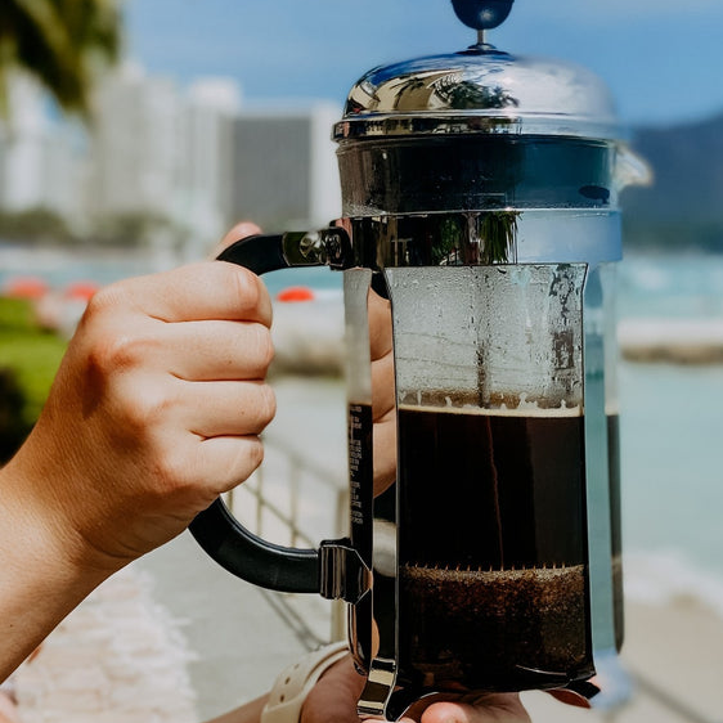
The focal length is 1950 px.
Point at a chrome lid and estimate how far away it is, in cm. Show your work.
Position in the image: (480, 86)
Edge pixels: (351, 89), (604, 84)
Apparent span = sqrt((604 - 351)^2 + (89 - 84)^2) = 253 px
Real span: about 8.1 cm
Depth = focal length * real span / apparent span = 1950 * 8.1 / 253 = 62.4 cm
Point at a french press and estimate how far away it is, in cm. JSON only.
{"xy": [470, 373], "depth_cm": 63.1}
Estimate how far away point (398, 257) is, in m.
0.630
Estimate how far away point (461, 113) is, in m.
0.619
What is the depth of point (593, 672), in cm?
64.3
